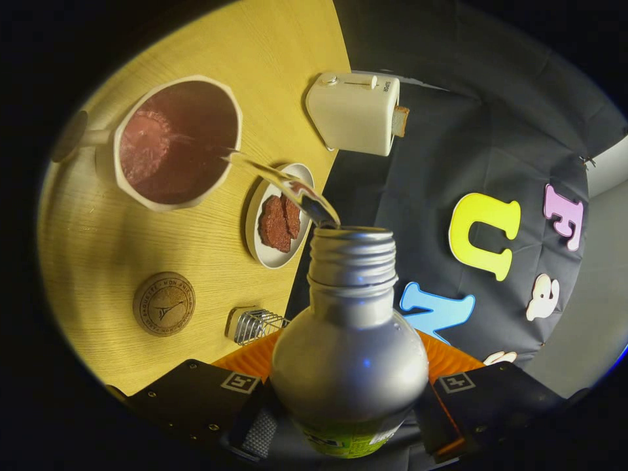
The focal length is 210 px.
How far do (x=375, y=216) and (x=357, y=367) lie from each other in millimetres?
631

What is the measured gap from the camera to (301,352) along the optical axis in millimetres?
70

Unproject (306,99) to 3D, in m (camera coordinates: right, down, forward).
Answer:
(-0.029, -0.295, 0.329)

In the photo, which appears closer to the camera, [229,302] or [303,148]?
[229,302]

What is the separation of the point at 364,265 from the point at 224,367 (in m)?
0.088

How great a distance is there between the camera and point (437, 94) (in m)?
0.621

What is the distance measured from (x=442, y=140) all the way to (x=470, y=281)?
1.968 feet

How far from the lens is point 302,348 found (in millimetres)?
71

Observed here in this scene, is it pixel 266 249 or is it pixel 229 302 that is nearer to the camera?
pixel 229 302

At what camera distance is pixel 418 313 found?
1.966ft

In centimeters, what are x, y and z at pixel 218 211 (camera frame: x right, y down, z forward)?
(-12.9, -3.7, 26.5)

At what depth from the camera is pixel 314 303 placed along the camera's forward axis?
7.9 cm

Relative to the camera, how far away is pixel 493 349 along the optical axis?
50.8 cm

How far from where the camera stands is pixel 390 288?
7.5cm

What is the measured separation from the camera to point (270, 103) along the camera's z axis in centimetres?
27.6

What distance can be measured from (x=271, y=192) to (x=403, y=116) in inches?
13.11

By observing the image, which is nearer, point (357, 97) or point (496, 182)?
point (357, 97)
